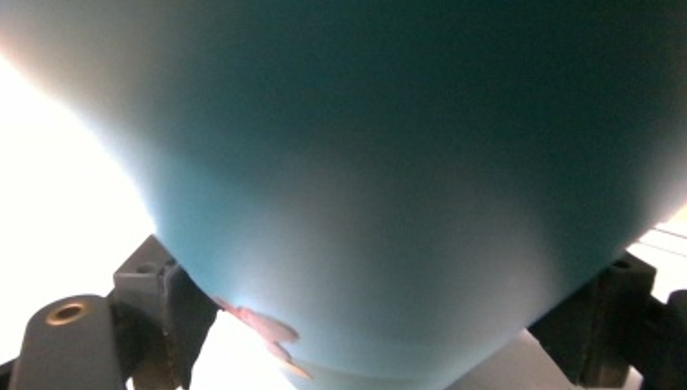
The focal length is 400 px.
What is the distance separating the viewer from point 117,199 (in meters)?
0.187

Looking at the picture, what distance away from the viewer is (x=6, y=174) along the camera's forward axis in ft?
0.648

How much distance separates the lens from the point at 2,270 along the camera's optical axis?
0.155 m

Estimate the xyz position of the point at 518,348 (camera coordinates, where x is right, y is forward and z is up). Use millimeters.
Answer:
(62, 144, -55)

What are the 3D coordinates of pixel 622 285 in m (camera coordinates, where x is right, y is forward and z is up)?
(0.047, 0.068, -0.015)

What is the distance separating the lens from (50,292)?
0.150 meters

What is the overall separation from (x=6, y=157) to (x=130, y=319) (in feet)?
0.676

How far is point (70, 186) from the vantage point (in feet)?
0.626

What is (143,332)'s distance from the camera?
0.069 meters

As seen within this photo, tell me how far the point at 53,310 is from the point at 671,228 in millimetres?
230

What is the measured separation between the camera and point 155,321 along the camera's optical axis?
69mm

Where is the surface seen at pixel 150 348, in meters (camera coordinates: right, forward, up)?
(-0.035, 0.070, -0.028)

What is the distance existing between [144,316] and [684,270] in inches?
7.99

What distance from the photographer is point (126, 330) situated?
66mm

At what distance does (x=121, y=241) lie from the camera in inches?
6.64
